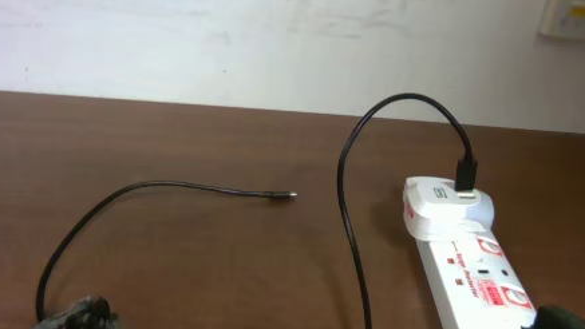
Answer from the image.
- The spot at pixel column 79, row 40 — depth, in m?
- 0.593 m
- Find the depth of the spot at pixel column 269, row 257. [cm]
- 36.5 cm
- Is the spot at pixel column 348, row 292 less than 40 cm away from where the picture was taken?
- yes
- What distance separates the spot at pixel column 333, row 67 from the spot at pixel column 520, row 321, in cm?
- 41.2 cm
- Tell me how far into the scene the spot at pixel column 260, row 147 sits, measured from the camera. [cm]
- 53.1 cm
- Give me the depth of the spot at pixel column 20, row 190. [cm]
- 42.9 cm
